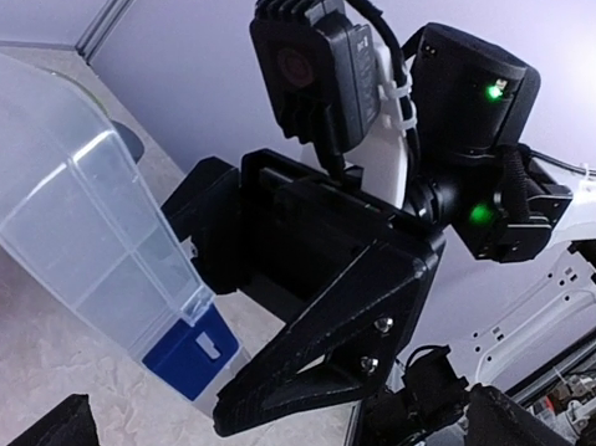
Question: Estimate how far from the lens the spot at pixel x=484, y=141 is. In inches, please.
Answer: 8.4 in

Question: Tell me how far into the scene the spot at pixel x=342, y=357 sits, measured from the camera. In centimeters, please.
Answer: 15.9 cm

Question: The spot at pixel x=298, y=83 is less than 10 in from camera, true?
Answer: yes

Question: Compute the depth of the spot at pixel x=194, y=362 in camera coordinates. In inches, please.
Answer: 3.6 in

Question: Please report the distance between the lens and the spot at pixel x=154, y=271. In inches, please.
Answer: 2.9 in

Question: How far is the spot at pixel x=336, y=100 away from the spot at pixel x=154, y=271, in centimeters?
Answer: 8.5 cm

